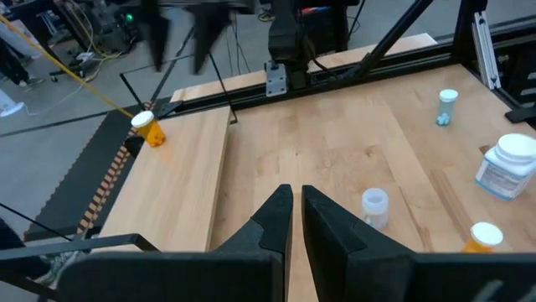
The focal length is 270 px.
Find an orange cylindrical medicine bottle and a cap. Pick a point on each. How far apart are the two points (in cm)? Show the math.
Orange cylindrical medicine bottle: at (144, 122), depth: about 53.1 cm
Cap: at (487, 234), depth: about 28.2 cm
Difference across the image: about 49.8 cm
Depth difference = 53.1 - 28.2 = 24.9 cm
Distance = sqrt(difference across the image^2 + depth difference^2) = sqrt(49.8^2 + 24.9^2) = 55.7 cm
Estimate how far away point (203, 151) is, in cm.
52.5
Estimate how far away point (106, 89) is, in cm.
347.5
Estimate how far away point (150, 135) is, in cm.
55.4
